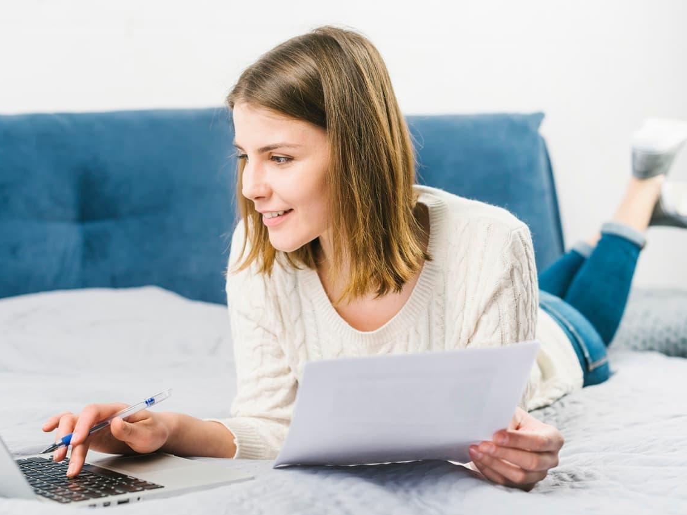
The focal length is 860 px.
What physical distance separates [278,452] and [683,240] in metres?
2.09

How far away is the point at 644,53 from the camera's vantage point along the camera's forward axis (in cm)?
275

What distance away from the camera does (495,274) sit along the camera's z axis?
1100 mm

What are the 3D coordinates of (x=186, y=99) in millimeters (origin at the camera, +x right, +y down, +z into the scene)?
(-446, -448, 2446)

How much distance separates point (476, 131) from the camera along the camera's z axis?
92.3 inches

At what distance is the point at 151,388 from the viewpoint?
4.93 ft

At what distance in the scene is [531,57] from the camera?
2710mm

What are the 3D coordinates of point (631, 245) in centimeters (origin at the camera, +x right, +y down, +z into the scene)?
(63, -3, 191)

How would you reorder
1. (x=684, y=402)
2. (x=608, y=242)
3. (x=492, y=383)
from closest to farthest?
(x=492, y=383), (x=684, y=402), (x=608, y=242)

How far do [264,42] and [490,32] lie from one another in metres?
0.71

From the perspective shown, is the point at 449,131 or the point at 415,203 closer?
the point at 415,203

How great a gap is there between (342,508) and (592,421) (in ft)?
2.22

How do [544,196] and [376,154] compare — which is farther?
[544,196]

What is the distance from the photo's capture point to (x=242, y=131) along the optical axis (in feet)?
3.58

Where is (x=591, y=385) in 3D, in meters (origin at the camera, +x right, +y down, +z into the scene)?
(0.47, 0.24, 1.63)

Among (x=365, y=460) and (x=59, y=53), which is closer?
(x=365, y=460)

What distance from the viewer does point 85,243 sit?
6.88 ft

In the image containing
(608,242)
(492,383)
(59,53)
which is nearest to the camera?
(492,383)

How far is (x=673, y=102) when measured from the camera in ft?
9.10

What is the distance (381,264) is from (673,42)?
2.01 metres

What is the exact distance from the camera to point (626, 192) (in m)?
2.05

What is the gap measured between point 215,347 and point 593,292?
2.66ft

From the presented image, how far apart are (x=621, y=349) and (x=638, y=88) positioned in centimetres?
115
